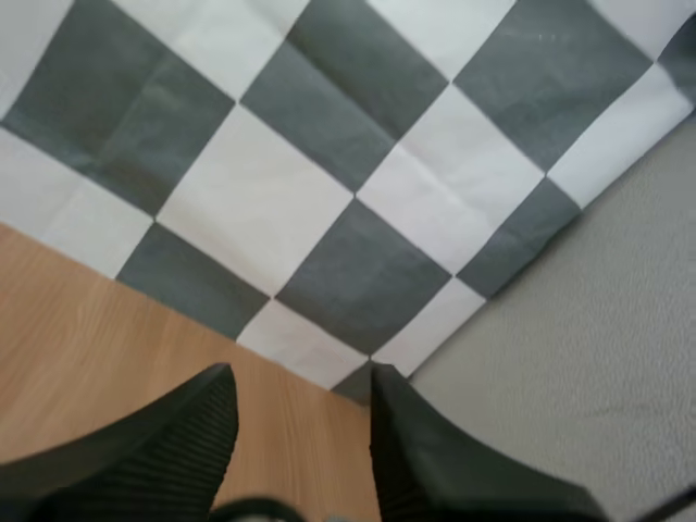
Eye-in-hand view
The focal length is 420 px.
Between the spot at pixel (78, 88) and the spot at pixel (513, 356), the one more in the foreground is the spot at pixel (78, 88).
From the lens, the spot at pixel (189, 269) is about 47.5 centimetres away.
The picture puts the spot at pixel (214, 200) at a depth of 45.4 centimetres.
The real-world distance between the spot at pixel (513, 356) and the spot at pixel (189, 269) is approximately 39.1 centimetres.
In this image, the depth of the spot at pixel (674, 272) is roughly 40.9 centimetres.
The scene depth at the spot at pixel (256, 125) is 43.5 centimetres.
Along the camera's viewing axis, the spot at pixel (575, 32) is 43.9 centimetres out.
